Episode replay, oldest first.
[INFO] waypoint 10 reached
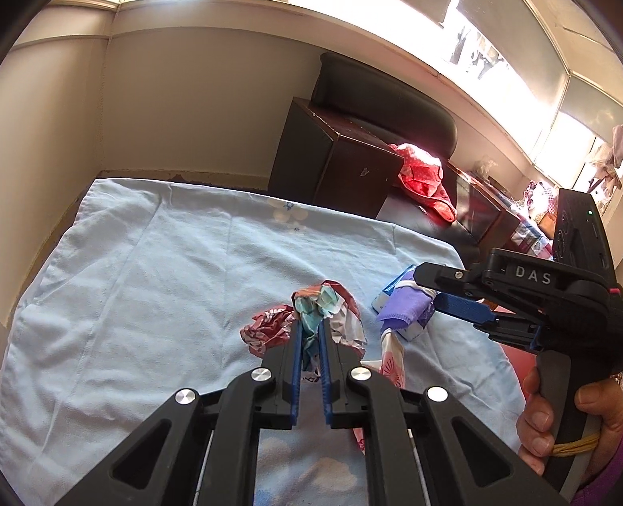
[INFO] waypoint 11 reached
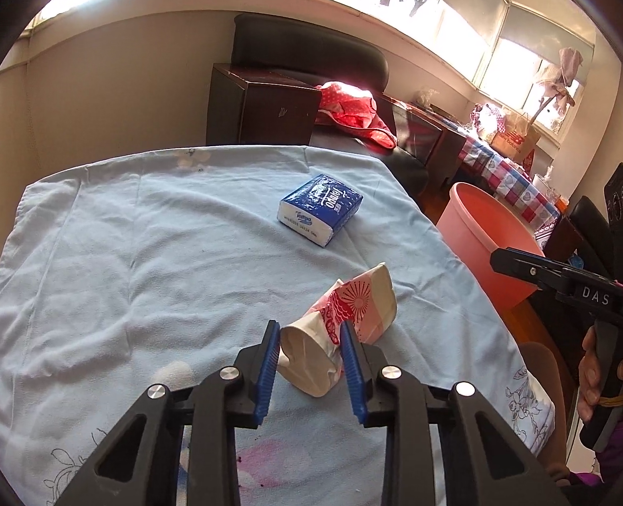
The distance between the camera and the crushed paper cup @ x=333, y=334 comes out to 12 cm.
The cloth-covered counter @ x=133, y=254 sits 16 cm from the camera.
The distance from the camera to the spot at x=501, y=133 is 122 cm.
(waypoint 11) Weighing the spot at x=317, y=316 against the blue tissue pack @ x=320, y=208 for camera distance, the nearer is the spot at x=317, y=316.
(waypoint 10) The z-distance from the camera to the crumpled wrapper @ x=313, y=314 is 13 cm.
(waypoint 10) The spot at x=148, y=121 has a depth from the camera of 84 cm.
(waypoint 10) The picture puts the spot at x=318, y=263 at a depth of 25 cm.
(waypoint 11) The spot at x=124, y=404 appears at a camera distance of 9 cm.
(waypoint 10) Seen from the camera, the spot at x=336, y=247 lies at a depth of 28 cm.
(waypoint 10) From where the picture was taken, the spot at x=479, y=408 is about 16 cm away.
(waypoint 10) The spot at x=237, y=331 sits 17 cm from the camera.
